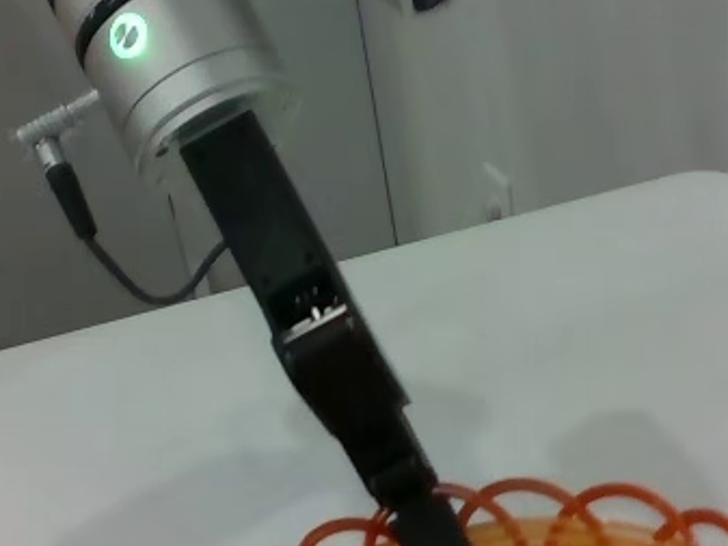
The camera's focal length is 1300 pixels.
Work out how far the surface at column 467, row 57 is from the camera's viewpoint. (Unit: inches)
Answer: about 61 inches
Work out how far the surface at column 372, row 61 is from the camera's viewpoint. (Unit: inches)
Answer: about 76 inches
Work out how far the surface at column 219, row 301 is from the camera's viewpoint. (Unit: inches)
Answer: about 31 inches
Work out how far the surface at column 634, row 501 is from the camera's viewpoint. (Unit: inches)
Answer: about 22 inches
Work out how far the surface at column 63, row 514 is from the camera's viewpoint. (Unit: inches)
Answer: about 24 inches
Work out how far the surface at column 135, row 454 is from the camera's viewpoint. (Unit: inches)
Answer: about 25 inches
